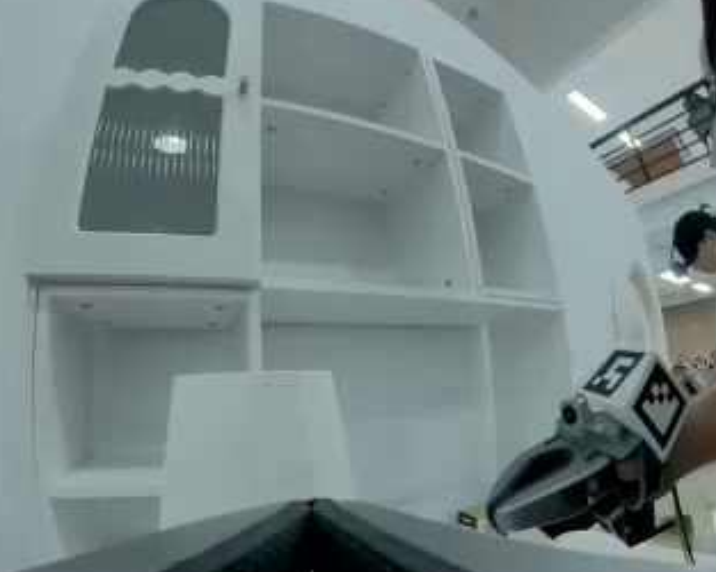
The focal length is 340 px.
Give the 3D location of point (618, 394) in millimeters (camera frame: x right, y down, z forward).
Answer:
(212, 78, 239)

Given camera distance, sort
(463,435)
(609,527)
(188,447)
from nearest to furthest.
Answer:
(188,447), (609,527), (463,435)

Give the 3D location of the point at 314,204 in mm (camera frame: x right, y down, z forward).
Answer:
(-97, -187, 789)

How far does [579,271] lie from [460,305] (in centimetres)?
83.8

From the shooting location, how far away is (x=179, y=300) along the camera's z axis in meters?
0.406

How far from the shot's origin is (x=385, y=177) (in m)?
0.766

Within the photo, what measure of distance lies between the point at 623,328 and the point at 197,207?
1.562m

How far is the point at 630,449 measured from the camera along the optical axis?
8.52 inches

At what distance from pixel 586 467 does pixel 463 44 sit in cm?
161.4

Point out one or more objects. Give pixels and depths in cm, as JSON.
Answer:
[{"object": "shade", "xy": [250, 442], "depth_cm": 17.7}]

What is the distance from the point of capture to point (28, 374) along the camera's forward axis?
0.285 metres

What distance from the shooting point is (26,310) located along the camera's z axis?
0.299 meters

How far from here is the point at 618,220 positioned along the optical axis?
4.894ft

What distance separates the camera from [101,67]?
41.2cm

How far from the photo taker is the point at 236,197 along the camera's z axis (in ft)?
1.482

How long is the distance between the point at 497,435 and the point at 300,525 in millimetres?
916

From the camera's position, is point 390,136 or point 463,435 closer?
point 390,136

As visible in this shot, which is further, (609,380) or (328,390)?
(609,380)
